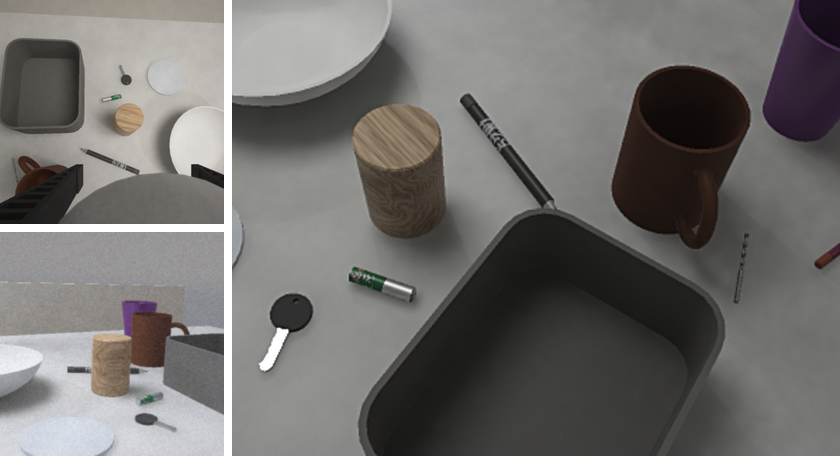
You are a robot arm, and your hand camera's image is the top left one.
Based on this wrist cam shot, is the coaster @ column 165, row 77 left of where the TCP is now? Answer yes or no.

no

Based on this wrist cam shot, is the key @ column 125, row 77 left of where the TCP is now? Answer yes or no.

yes

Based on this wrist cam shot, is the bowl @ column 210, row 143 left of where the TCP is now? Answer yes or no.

no

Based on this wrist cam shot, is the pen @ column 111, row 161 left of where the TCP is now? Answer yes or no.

yes

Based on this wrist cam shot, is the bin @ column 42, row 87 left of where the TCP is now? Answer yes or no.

yes

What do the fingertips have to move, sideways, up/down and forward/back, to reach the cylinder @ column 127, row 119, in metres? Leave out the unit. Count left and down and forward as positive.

(+0.006, -0.039, +0.187)

